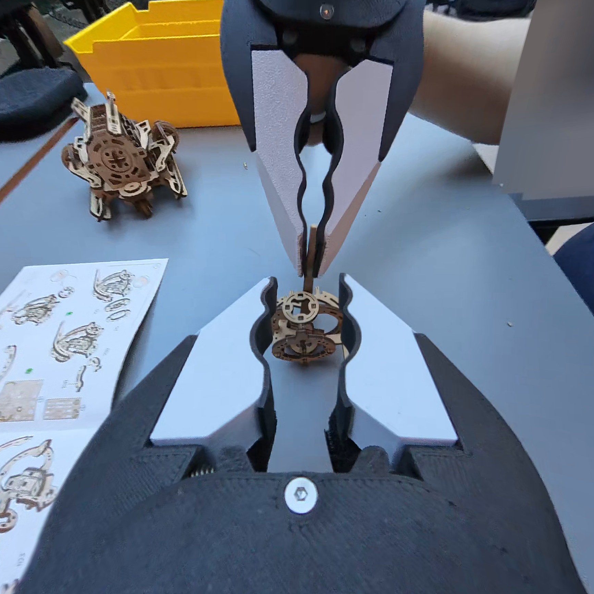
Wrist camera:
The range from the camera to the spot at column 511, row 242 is 248 mm.
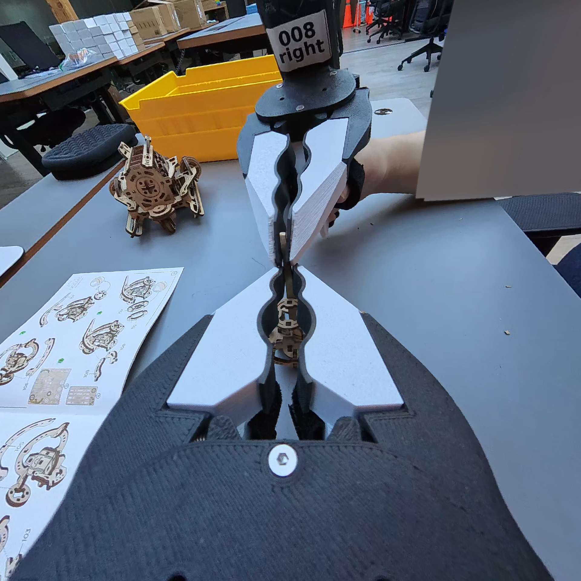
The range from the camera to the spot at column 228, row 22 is 1570 mm.
